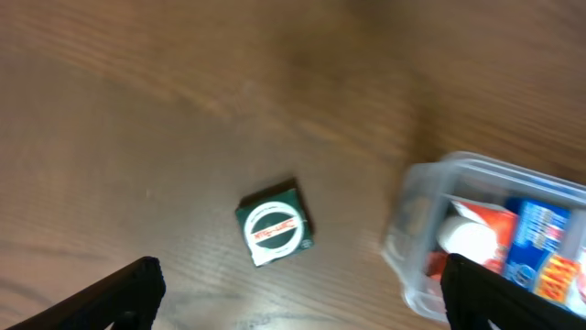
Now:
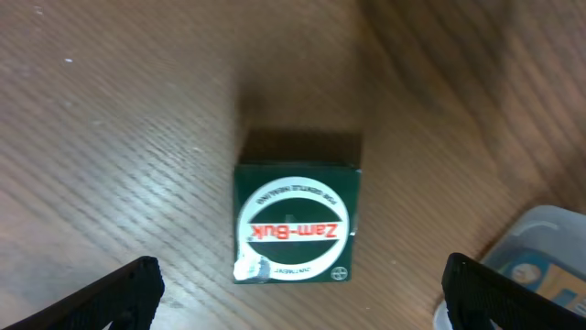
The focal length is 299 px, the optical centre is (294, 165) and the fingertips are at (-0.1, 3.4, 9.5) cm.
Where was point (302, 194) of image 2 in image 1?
[269, 211]
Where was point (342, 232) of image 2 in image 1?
[297, 221]
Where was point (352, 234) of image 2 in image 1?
[305, 220]
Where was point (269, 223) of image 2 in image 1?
[261, 230]
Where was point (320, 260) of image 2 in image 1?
[293, 240]
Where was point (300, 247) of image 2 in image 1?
[280, 236]
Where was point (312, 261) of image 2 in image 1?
[289, 242]
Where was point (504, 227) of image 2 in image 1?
[396, 186]
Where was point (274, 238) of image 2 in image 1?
[266, 237]
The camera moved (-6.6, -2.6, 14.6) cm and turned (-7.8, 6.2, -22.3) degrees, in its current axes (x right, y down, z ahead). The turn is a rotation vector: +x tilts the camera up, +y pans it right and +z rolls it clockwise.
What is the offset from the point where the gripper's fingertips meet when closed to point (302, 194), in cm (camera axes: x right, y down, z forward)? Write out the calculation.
Match in image 1: (269, 211)
Lens distortion: small
Without the rotation = (269, 211) rotated by (7.8, -6.2, 22.3) degrees = (229, 152)
Disparity in x = 229 - 302 = -73 px
Pixels from centre = 229 - 294 = -65 px
Depth = (focal length * move right - pixels from centre * move ahead) / disparity = (299 * (-6.6) - (-65) * 14.6) / (-73) = (-1973.4 - (-949)) / (-73) = -1024.4 / (-73) = 14.0 cm
Right of the camera = (x - centre x) * depth / focal length = (302 - 294) * 14.0 / 299 = 0.4 cm
Down from the camera = (y - centre y) * depth / focal length = (194 - 165) * 14.0 / 299 = 1.4 cm
From the fingertips = (right, down, depth) - fingertips = (0.4, 1.4, 14.0) - (-0.1, 3.4, 9.5) = (0.5, -2.0, 4.5) cm
If I closed now, would that point be between the fingertips? no
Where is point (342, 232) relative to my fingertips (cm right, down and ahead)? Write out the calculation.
Match in image 1: (297, 221)
Lens distortion: small
Without the rotation = (297, 221) rotated by (7.8, -6.2, 22.3) degrees = (252, 172)
Disparity in x = 252 - 342 = -90 px
Pixels from centre = 252 - 294 = -42 px
Depth = (focal length * move right - pixels from centre * move ahead) / disparity = (299 * (-6.6) - (-42) * 14.6) / (-90) = (-1973.4 - (-613.2)) / (-90) = -1360.2 / (-90) = 15.1 cm
Right of the camera = (x - centre x) * depth / focal length = (342 - 294) * 15.1 / 299 = 2.4 cm
Down from the camera = (y - centre y) * depth / focal length = (232 - 165) * 15.1 / 299 = 3.4 cm
From the fingertips = (right, down, depth) - fingertips = (2.4, 3.4, 15.1) - (-0.1, 3.4, 9.5) = (2.5, 0.0, 5.6) cm
If I closed now, would that point be between the fingertips? no
